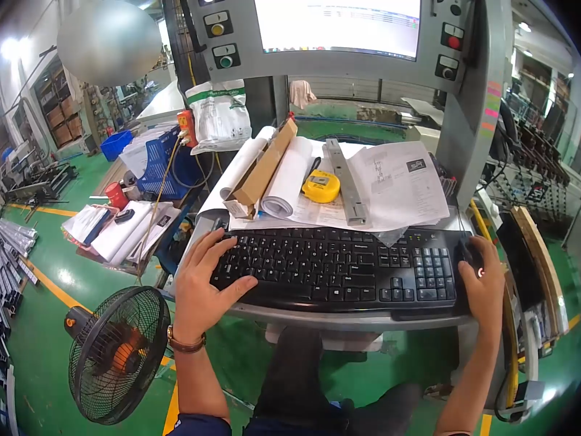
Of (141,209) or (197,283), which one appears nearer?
(197,283)

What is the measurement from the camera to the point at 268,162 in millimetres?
405

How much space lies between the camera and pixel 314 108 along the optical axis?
139.99 inches

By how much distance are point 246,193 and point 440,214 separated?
0.306 metres

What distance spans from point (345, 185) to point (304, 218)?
0.112 m

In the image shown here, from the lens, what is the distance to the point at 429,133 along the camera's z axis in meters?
1.209

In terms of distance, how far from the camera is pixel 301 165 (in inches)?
17.46

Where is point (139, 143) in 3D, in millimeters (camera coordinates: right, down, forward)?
(-662, -333, 782)

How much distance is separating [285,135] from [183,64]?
54.6cm

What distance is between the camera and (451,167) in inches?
19.44

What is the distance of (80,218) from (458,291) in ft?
5.000

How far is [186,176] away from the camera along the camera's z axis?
0.938m

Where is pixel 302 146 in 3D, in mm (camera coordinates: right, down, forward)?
(28, -157, 477)

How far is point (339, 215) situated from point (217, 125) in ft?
1.734

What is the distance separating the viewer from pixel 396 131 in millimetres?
3408

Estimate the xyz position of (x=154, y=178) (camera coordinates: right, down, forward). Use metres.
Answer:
(-0.645, -0.188, 0.910)

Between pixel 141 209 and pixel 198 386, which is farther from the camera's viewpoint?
pixel 141 209

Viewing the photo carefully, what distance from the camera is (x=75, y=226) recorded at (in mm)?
768

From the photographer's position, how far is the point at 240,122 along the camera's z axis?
2.319 ft

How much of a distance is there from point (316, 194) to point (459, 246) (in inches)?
11.92
